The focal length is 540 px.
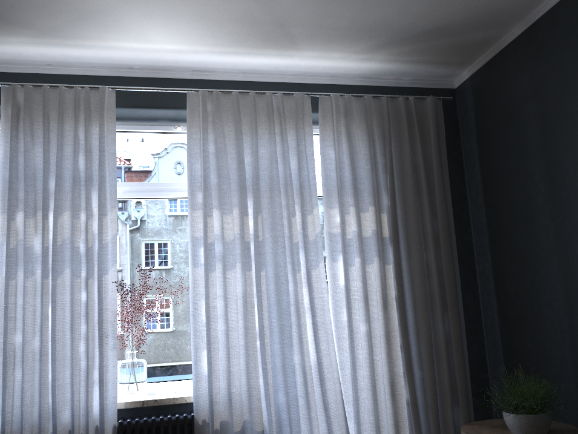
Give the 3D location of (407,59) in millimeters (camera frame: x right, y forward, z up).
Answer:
(821, 3762, 1098)

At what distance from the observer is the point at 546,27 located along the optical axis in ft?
10.4

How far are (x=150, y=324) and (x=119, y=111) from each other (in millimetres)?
1448

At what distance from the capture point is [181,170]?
12.5 ft

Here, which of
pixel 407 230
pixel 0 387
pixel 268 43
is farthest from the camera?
pixel 407 230

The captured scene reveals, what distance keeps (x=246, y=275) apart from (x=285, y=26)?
1.53 meters

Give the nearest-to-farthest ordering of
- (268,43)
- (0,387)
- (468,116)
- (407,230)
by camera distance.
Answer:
(0,387), (268,43), (407,230), (468,116)

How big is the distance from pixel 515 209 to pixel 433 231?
1.74 feet

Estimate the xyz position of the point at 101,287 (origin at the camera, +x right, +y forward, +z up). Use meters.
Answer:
(-1.10, 3.14, -0.41)

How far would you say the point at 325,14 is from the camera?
10.3 ft

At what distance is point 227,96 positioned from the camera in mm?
3589

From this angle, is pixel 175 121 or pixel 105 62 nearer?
pixel 105 62

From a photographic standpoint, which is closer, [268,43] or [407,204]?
[268,43]

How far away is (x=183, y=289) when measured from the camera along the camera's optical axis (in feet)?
11.0

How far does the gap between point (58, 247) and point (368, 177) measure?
2022 mm

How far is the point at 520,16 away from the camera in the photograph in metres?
3.30

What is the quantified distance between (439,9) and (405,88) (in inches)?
37.1

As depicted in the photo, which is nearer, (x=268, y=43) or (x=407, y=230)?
(x=268, y=43)

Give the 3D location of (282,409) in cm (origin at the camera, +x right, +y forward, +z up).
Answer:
(-4, 325, -118)

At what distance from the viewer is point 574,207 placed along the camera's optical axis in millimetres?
2965

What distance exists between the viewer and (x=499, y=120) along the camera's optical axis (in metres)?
3.63

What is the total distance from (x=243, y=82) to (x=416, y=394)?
7.92ft

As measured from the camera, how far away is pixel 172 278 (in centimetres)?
365
